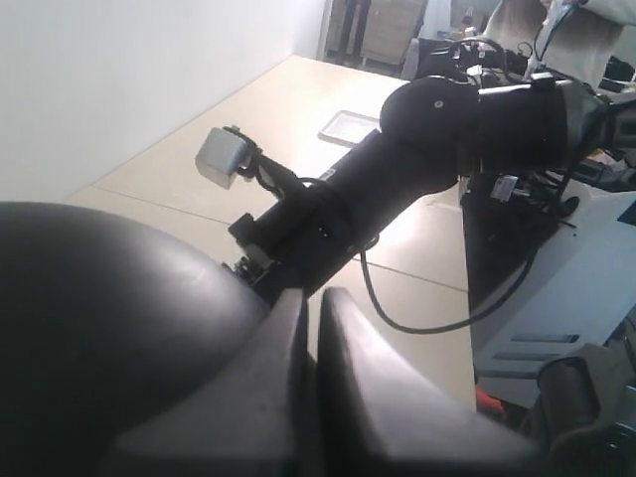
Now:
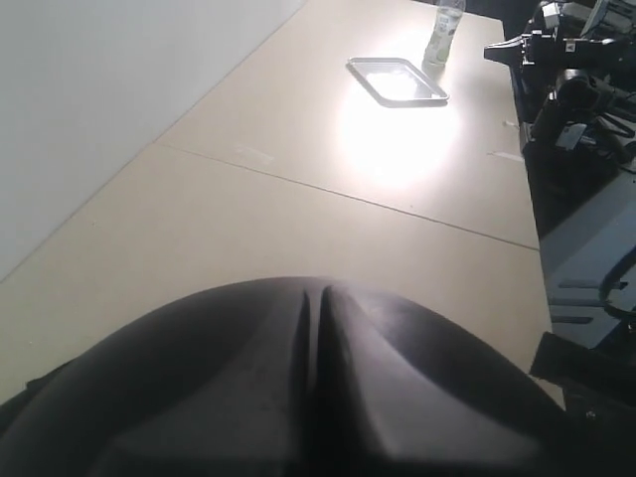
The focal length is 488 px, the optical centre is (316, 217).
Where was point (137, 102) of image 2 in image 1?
[72, 143]
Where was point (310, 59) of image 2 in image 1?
[267, 117]
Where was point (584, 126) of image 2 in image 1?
[516, 178]
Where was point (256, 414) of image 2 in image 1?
on the gripper
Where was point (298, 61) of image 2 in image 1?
[255, 118]
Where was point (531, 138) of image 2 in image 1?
[467, 190]
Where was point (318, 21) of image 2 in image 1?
[281, 86]
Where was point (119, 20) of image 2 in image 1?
[53, 63]
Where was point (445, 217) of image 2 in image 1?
[376, 260]
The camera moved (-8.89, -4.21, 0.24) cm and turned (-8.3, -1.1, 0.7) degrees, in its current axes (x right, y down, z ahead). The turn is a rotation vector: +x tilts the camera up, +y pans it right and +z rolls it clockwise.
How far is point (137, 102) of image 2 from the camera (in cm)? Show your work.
Same point in image 1: (72, 143)
Lens distortion: small
Corrected for the turn = (72, 143) rotated by (8.3, 1.1, -0.7) degrees = (75, 73)
Shift in x = 75 - 137 = -62 px
Pixels from centre = 75 - 316 = -241 px
Depth = (focal length * move right - pixels from centre * move ahead) / shift = (488 * (-8.89) - (-241) * 0.24) / (-62) = (-4338.32 - (-57.84)) / (-62) = -4280.48 / (-62) = 69.0 cm
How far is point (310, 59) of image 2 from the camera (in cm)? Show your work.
Same point in image 1: (267, 117)
Lens distortion: small
Corrected for the turn = (267, 117) rotated by (8.3, 1.1, -0.7) degrees = (273, 41)
Shift in x = 273 - 310 = -37 px
Pixels from centre = 273 - 316 = -43 px
Depth = (focal length * move right - pixels from centre * move ahead) / shift = (488 * (-8.89) - (-43) * 0.24) / (-37) = (-4338.32 - (-10.32)) / (-37) = -4328 / (-37) = 117.0 cm
